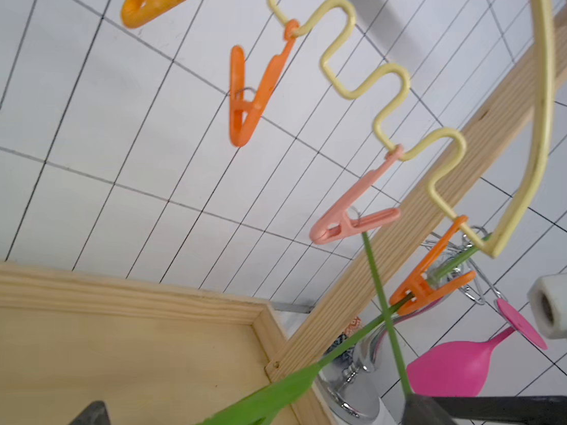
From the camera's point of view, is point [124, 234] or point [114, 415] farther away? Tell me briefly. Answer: Looks like point [124, 234].
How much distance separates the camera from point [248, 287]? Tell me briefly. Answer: Point [248, 287] sits about 0.666 m away.
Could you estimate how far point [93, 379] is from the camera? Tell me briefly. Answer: Maybe 0.334 m.
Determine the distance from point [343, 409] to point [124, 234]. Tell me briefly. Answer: Just about 0.418 m.
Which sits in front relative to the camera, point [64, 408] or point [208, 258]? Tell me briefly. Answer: Point [64, 408] is closer to the camera.
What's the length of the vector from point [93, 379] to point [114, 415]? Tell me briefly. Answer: Best guess: 0.040 m.
